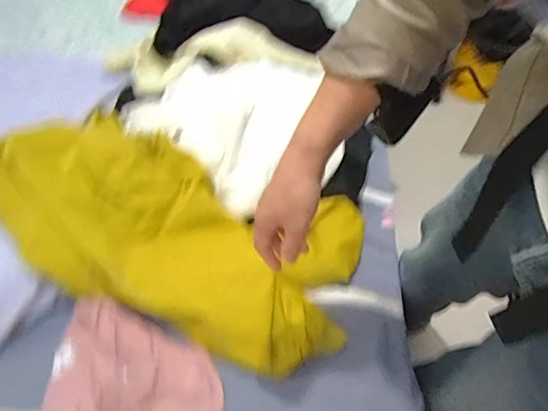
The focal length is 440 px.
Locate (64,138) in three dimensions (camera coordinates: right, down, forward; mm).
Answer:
(-371, -119, 774)

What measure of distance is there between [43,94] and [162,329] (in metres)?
0.743

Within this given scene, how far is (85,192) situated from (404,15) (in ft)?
1.842

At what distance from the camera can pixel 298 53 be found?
2.968ft

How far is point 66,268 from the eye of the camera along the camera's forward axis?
0.668m

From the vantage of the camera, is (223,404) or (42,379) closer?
(223,404)

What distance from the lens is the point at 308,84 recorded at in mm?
903

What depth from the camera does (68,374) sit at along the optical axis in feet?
1.992

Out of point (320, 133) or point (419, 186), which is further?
point (419, 186)

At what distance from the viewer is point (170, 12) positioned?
1.040m

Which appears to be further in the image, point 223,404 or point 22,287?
point 22,287

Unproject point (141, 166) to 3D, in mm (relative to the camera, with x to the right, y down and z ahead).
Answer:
(-226, -66, 744)

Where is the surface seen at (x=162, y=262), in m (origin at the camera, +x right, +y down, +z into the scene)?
(-0.176, 0.090, 0.686)

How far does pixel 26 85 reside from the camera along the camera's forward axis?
105.5 centimetres

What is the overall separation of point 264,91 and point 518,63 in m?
0.535

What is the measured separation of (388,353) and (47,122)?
743 mm

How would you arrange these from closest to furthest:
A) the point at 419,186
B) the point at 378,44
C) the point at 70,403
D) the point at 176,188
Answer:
the point at 378,44, the point at 70,403, the point at 176,188, the point at 419,186

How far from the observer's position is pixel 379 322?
0.726m

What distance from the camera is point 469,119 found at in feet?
4.130

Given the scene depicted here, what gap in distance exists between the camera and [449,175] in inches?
52.03

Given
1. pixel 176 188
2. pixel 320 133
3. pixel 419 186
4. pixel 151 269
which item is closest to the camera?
pixel 320 133

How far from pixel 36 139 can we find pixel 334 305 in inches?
22.75

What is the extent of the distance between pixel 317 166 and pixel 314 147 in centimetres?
1.8
